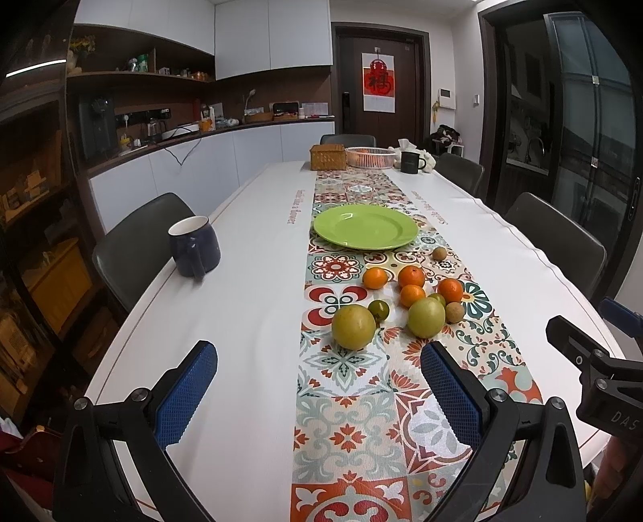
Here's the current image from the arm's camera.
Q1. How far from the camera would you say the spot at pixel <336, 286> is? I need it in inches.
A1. The spot at pixel <336, 286> appears at a camera distance of 14.7 inches.

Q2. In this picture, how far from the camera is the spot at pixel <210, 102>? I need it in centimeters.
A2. The spot at pixel <210, 102> lies at roughly 185.7 centimeters from the camera.

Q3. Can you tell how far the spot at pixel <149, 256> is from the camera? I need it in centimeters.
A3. Along the camera's viewing axis, the spot at pixel <149, 256> is 44.8 centimeters out.

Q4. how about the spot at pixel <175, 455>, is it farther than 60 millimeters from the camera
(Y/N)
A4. Y

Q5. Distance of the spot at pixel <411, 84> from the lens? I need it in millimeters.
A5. The spot at pixel <411, 84> lies at roughly 1883 millimeters from the camera.

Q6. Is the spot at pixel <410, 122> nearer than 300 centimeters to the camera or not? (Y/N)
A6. Y

